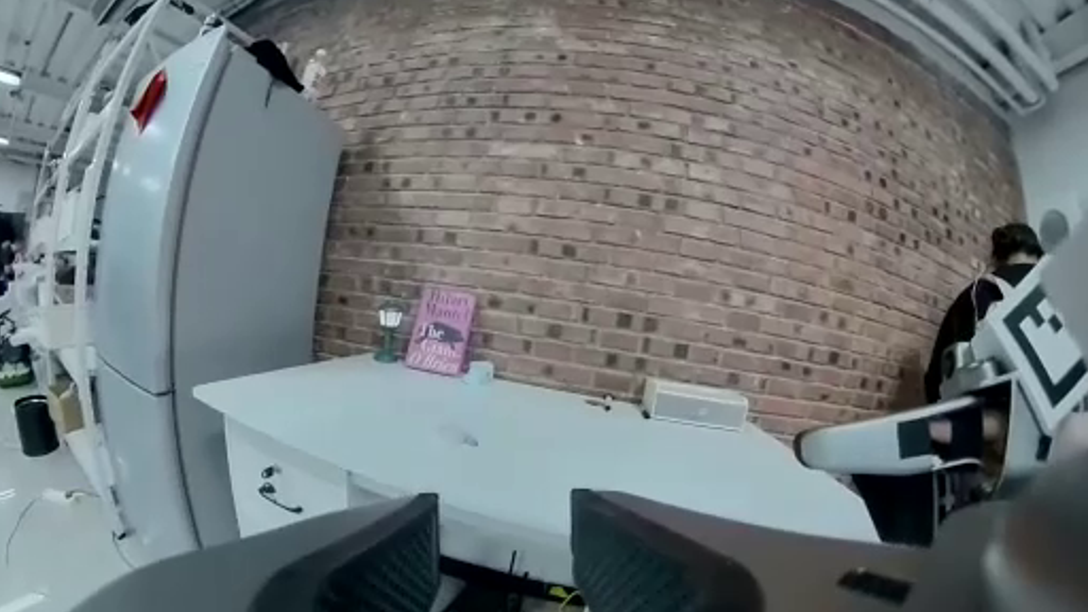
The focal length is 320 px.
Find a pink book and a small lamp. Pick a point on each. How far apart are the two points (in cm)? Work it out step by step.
Pink book: pixel (438, 347), depth ≈ 89.0 cm
Small lamp: pixel (392, 313), depth ≈ 91.3 cm
Difference across the image ≈ 17.8 cm
Depth difference = 91.3 - 89.0 = 2.3 cm
Straight-line distance = sqrt(difference across the image^2 + depth difference^2) = sqrt(17.8^2 + 2.3^2) = 17.9 cm
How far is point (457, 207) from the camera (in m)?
0.934
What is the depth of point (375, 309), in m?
1.006
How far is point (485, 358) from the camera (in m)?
0.954
